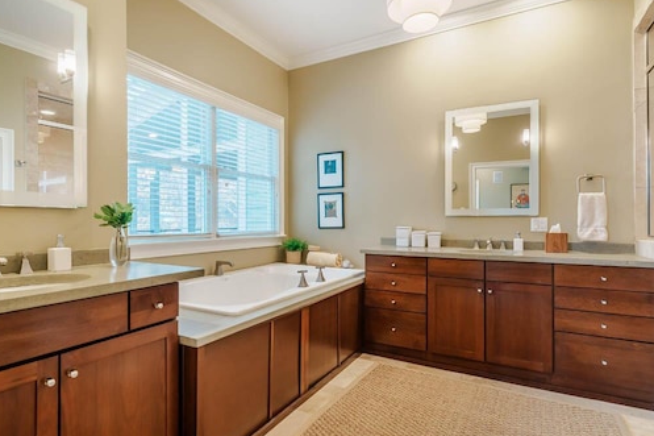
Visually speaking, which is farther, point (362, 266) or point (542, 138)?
point (362, 266)

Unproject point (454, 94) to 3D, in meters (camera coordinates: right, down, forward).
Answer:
(1.14, -1.11, 3.30)

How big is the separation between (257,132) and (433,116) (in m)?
1.74

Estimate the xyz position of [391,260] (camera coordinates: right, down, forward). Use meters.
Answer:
(0.54, 0.35, 3.05)

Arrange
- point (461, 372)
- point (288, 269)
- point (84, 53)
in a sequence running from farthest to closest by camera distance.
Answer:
point (288, 269) → point (461, 372) → point (84, 53)

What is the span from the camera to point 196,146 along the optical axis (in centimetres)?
306

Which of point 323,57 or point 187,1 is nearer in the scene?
point 187,1

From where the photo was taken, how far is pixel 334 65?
3.85m

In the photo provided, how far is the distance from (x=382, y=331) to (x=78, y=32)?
286 cm

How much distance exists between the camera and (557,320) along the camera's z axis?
8.16 feet

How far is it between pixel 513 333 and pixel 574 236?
0.94 m

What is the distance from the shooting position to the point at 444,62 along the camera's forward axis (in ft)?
10.9

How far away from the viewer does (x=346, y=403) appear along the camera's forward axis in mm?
2299

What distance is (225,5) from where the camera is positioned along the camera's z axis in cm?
305

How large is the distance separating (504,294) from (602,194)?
108 cm

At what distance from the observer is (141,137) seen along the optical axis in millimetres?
2616

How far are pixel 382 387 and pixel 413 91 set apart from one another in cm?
258

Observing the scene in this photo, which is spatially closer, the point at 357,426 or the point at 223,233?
the point at 357,426

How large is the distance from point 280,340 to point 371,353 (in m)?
1.32

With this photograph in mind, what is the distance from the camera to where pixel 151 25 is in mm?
2604

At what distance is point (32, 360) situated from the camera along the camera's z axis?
1103mm

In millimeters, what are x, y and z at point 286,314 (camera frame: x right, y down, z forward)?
(-243, 570, 2145)

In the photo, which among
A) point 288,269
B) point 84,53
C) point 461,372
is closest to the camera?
point 84,53
